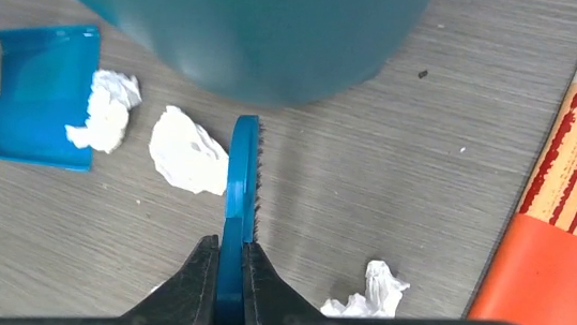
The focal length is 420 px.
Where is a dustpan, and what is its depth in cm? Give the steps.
Position in the image: (39, 95)
Edges: (25, 162), (35, 28)
Size in pixels = √((35 − 25)² + (162 − 28)²) = 134 px
True size ≈ 12.0 cm
Distance = focal length × true size ÷ size in pixels = 420 × 12.0 ÷ 134 = 37.6 cm
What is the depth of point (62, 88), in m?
0.373
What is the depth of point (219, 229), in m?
0.330
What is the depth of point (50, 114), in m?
0.373
